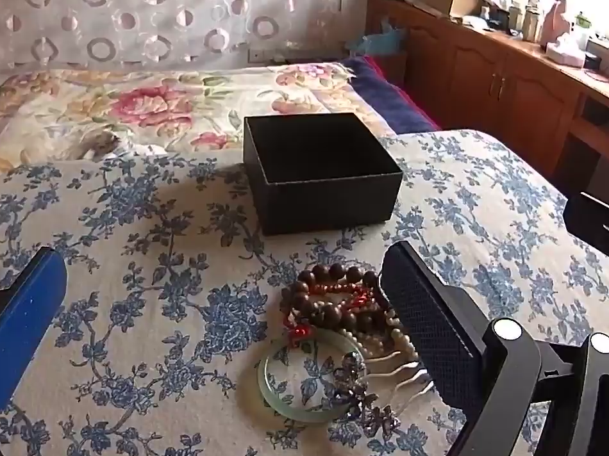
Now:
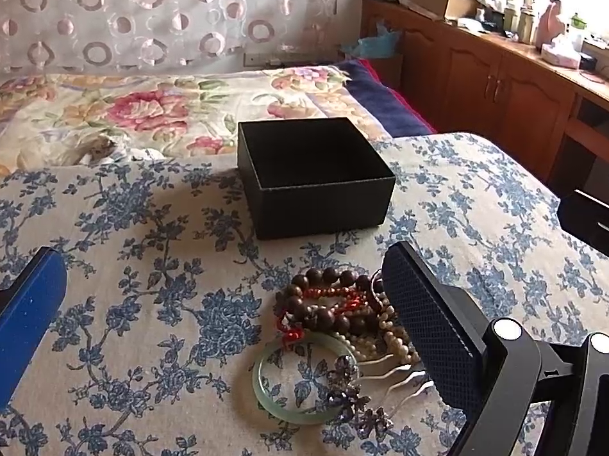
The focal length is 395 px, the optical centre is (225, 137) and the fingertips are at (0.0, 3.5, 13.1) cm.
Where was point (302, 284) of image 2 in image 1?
[308, 280]
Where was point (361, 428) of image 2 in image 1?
[368, 426]
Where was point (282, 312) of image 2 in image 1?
[288, 308]
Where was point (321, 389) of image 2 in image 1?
[327, 387]
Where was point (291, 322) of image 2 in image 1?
[297, 318]
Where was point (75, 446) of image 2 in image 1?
[78, 443]
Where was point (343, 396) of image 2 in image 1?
[350, 393]
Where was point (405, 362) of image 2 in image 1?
[412, 360]
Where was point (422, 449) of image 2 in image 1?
[429, 448]
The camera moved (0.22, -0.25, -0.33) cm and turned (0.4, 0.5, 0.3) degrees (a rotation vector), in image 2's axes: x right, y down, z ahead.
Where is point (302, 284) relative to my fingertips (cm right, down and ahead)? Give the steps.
Match in image 1: (308, 280)
Lens distortion: small
Corrected for the turn = (308, 280) rotated by (-0.4, -0.5, -0.3) degrees = (305, 282)
Disparity in x = 305 - 302 = 3 px, too small to triangulate
Depth by eye: about 28.5 cm
Right of the camera: about 5.9 cm
Down from the camera: about 11.3 cm
Offset = (right, down, depth) - fingertips = (5.9, 11.3, 28.5) - (0.0, 3.5, 13.1) = (5.9, 7.8, 15.4) cm
Would closing now pinch that exact spot? no
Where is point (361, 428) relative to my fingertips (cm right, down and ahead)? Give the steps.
Match in image 1: (368, 426)
Lens distortion: too large to triangulate
Depth by eye: about 18.1 cm
Right of the camera: about 8.3 cm
Down from the camera: about 17.7 cm
Offset = (right, down, depth) - fingertips = (8.3, 17.7, 18.1) - (0.0, 3.5, 13.1) = (8.3, 14.2, 5.0) cm
Would closing now pinch that exact spot? no
